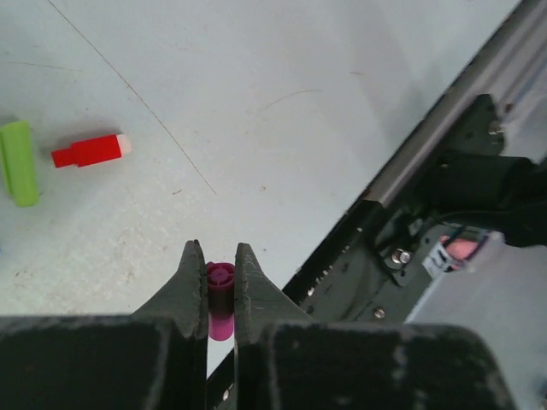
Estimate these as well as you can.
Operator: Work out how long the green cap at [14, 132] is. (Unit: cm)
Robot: Looks like 4.0 centimetres.
